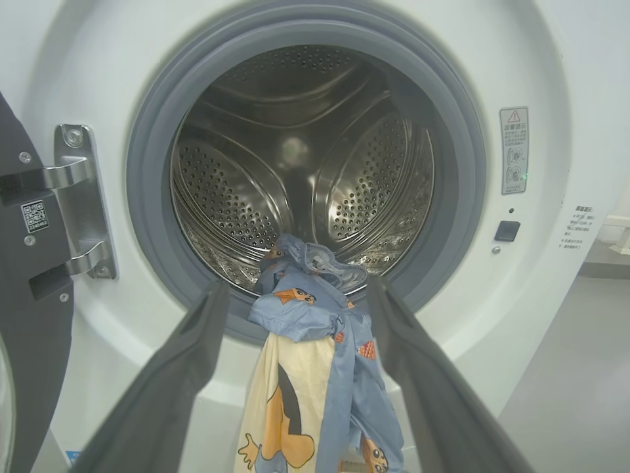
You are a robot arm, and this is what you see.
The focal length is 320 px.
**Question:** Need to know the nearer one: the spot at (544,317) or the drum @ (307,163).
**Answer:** the spot at (544,317)

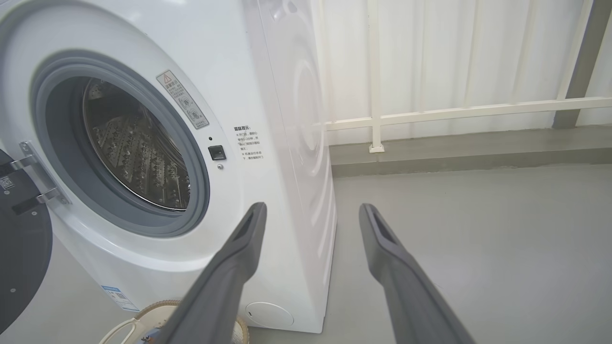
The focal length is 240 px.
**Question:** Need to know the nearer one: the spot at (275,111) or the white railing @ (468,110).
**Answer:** the spot at (275,111)

